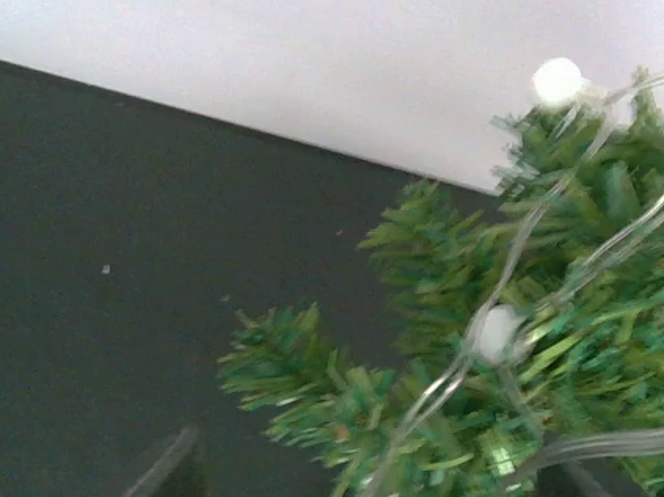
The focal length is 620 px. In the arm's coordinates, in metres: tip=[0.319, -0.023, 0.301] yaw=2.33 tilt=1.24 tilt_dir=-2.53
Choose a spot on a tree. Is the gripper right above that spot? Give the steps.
Tree: at (650, 301)
Spot straight below the gripper: below the image
Offset right in the image ≈ 0.049 m
Offset up in the image ≈ 0.034 m
Image right, in the arm's axes = (cos(yaw), sin(yaw)) = (cos(2.33), sin(2.33)) = (-0.688, 0.725)
Image up, in the arm's axes = (-sin(yaw), cos(yaw)) = (-0.725, -0.688)
Move = offset right * image right + offset up * image up = 0.049 * (-0.688, 0.725) + 0.034 * (-0.725, -0.688) = (-0.058, 0.012) m
New position = tip + move = (0.319, -0.023) + (-0.058, 0.012) = (0.261, -0.011) m
Distance to move = sqrt((-0.058)^2 + 0.012^2) = 0.059 m
Lined up (within 0.02 m)? 0.059 >= 0.02, so no
